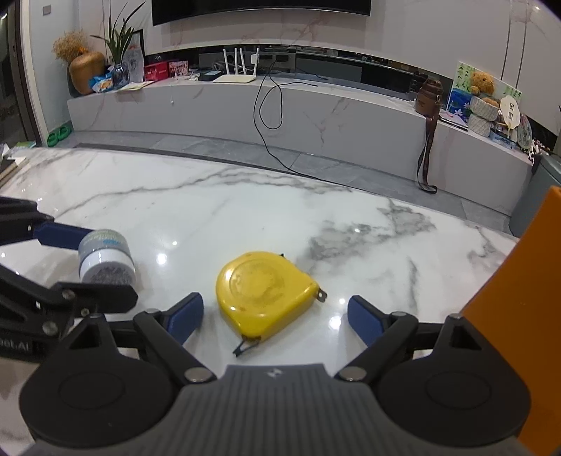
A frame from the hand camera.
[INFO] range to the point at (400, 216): 0.225 metres
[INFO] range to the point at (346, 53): 1.008 metres
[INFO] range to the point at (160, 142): 1.262 metres
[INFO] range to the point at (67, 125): 1.607 metres
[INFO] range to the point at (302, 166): 1.078 metres
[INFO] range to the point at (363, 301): 0.125 metres
